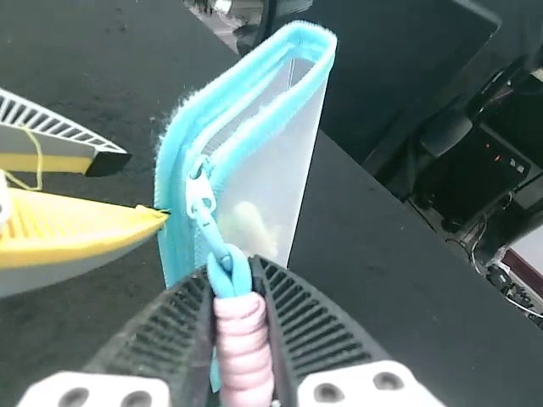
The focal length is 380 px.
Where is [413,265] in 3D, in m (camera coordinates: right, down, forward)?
(0.154, 0.069, 0.404)

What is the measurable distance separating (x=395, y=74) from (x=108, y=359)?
0.658m

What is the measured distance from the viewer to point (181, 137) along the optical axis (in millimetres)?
143

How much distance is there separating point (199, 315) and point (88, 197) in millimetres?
264

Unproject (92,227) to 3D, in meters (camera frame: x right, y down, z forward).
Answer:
(-0.055, 0.009, 0.123)

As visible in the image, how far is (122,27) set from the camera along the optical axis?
486 mm

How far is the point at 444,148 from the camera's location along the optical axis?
0.722 metres

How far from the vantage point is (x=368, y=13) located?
617 millimetres

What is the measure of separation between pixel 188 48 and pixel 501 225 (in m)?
1.275

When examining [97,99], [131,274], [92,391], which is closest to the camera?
[92,391]

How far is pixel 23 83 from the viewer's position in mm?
377

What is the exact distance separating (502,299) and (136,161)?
1.341 ft

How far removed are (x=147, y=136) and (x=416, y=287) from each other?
311mm

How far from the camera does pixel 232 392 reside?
112 mm

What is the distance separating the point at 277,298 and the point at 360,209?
333 mm

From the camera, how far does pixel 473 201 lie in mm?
1237

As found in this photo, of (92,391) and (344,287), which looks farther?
(344,287)

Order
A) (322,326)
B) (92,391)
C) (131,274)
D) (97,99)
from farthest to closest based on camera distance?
(97,99) > (131,274) > (322,326) > (92,391)

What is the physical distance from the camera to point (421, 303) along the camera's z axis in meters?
0.377

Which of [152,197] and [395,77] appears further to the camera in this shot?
[395,77]

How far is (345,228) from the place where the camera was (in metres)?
0.405

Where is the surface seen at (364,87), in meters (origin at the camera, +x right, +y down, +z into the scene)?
(0.173, -0.199, 0.683)

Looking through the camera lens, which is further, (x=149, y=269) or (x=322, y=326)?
(x=149, y=269)
